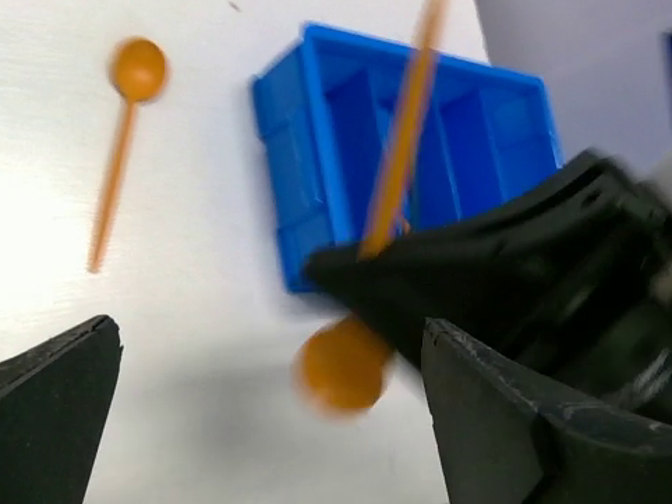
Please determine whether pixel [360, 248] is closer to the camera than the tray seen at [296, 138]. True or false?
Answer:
true
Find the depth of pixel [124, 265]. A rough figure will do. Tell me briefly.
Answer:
That's 0.37 m.
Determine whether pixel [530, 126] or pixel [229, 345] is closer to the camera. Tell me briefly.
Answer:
Pixel [229, 345], by the look of it.
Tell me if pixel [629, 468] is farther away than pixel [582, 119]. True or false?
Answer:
false
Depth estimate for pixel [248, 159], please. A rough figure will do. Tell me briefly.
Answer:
Around 0.46 m.
